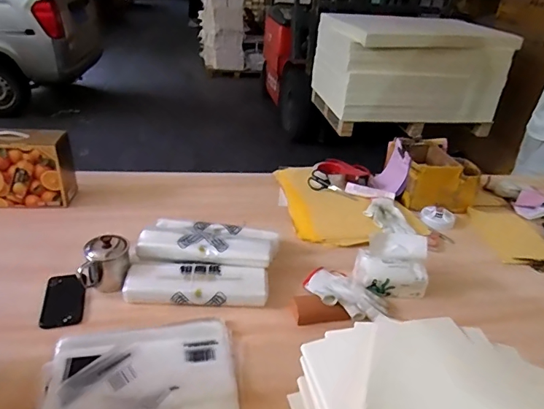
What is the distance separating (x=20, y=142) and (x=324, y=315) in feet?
2.731

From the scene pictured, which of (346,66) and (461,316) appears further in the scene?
(346,66)

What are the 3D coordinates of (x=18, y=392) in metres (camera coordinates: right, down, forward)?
(-0.396, 0.294, 0.669)

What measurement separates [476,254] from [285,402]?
678 mm

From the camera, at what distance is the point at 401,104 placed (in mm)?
2446

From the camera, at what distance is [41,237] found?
104.1cm

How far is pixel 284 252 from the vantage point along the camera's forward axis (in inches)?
41.51

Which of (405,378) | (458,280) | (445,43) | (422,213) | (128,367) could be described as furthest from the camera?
(445,43)

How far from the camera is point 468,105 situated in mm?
2426

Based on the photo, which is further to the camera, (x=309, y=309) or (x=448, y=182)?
(x=448, y=182)

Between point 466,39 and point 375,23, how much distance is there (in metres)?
0.496

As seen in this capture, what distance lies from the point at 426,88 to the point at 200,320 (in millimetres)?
2050

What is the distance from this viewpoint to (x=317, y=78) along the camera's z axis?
271.3cm

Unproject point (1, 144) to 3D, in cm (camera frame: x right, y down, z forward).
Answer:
(-65.2, -14.5, 102.9)

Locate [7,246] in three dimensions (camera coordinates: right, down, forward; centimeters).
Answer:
(-62.5, 9.9, 101.2)

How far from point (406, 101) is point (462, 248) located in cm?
150.9

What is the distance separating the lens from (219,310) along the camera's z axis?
0.852 meters

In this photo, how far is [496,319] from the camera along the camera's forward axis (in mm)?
888

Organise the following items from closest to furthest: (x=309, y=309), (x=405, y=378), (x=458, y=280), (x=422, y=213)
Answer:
1. (x=405, y=378)
2. (x=309, y=309)
3. (x=458, y=280)
4. (x=422, y=213)

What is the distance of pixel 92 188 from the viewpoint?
1243 mm

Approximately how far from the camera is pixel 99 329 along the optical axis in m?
0.789

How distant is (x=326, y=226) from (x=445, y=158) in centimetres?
47.3

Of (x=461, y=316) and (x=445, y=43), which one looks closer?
(x=461, y=316)
